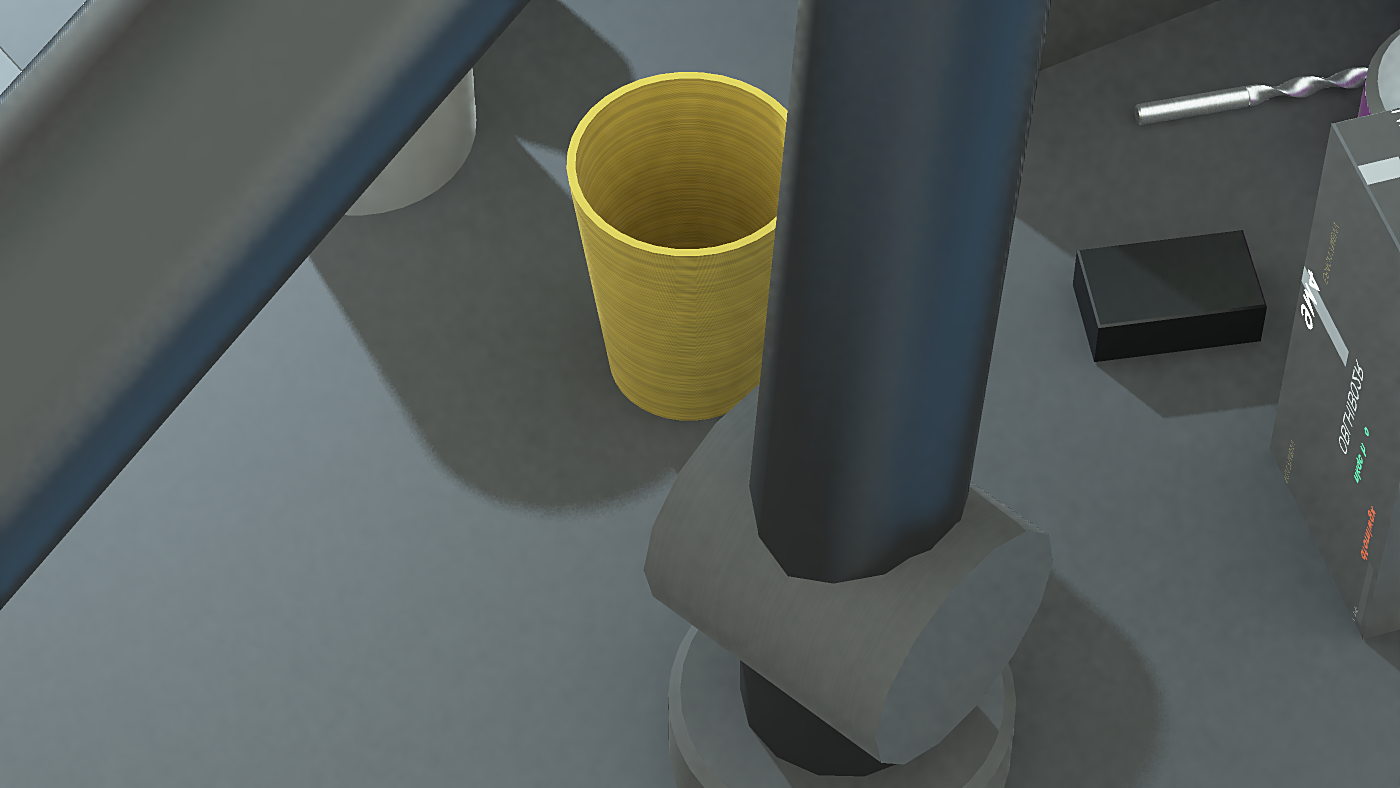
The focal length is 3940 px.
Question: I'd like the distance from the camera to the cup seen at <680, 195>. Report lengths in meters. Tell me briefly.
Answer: Approximately 1.40 m.

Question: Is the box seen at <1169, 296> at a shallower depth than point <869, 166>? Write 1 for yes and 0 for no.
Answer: 0

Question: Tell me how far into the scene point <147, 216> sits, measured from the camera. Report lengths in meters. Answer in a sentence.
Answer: The depth is 0.76 m.

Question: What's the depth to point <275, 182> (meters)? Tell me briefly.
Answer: Depth: 0.77 m.

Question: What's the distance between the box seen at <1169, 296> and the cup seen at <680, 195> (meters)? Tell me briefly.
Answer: Around 0.18 m.

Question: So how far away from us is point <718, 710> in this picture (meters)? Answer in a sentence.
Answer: The camera is 1.29 m from point <718, 710>.

